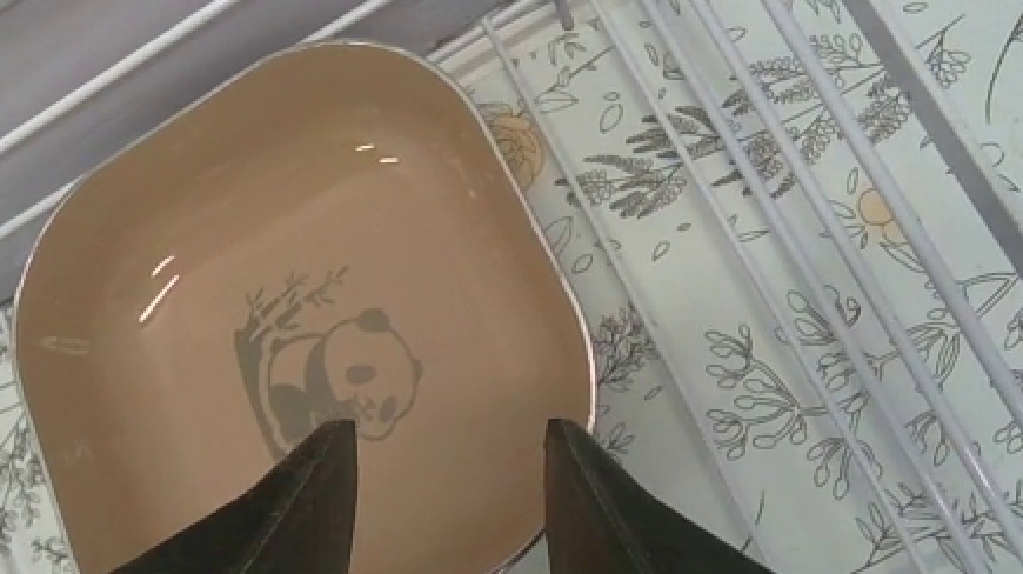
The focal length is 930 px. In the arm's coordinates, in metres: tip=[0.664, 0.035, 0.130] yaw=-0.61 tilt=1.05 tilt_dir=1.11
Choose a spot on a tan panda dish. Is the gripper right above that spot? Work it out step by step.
Tan panda dish: at (292, 304)
Going straight down, the gripper lands at: (553, 455)
Gap right in the image ≈ -0.072 m
Gap up in the image ≈ 0.042 m
Image right, in the arm's axes = (cos(yaw), sin(yaw)) = (cos(-0.61), sin(-0.61)) = (0.820, -0.573)
Image up, in the arm's axes = (-sin(yaw), cos(yaw)) = (0.573, 0.820)
Move = gap right × image right + gap up × image up = -0.072 × (0.820, -0.573) + 0.042 × (0.573, 0.820) = (-0.035, 0.076) m
Target = tip + move = (0.664, 0.035) + (-0.035, 0.076) = (0.629, 0.111) m
Distance to move = √((-0.035)² + 0.076²) = 0.084 m
Lined up (within 0.02 m)? 0.084 ≥ 0.02, so no
